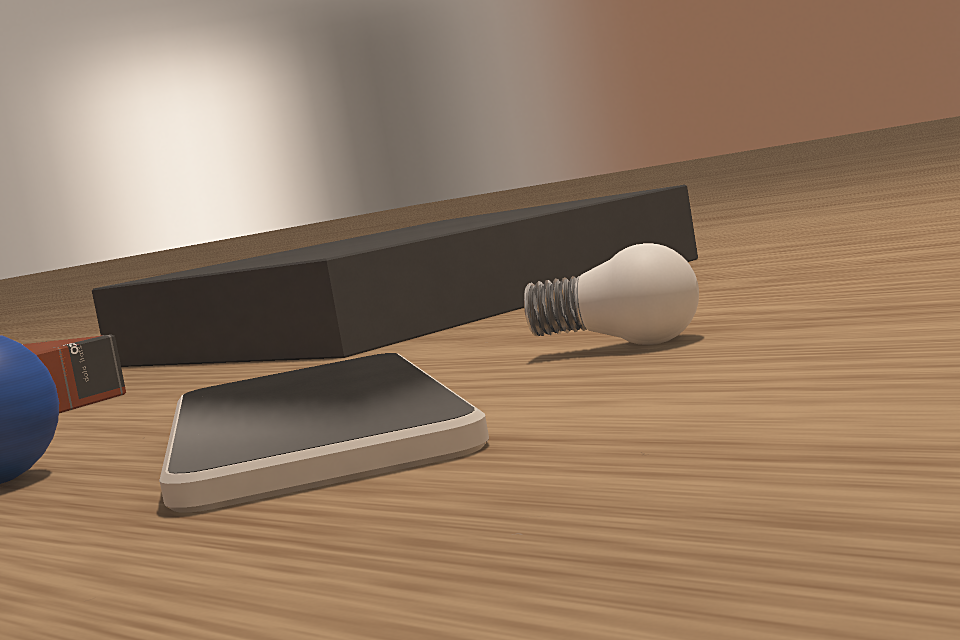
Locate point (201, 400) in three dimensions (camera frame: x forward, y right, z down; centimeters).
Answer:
(36.8, -7.9, 2.3)

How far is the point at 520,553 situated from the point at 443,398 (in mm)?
106

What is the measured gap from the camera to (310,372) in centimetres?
39.0

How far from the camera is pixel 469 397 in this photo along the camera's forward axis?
0.345 meters

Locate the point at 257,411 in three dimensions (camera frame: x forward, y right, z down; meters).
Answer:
(0.328, -0.056, 0.023)

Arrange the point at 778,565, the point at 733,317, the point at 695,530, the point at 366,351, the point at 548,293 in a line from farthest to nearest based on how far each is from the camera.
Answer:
1. the point at 366,351
2. the point at 733,317
3. the point at 548,293
4. the point at 695,530
5. the point at 778,565

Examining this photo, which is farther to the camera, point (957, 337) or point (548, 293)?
point (548, 293)

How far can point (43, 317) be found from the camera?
4.056 ft

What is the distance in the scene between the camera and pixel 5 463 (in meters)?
0.323

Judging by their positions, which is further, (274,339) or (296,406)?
(274,339)

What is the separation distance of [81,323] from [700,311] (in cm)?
69.8

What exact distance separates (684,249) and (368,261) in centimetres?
20.2

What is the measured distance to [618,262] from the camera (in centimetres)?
37.5

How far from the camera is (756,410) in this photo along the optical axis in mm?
267

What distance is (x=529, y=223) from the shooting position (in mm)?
557

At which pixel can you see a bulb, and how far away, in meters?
(619,298), 0.371 meters

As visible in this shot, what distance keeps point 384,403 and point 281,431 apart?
0.027 m

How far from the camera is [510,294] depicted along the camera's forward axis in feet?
1.795
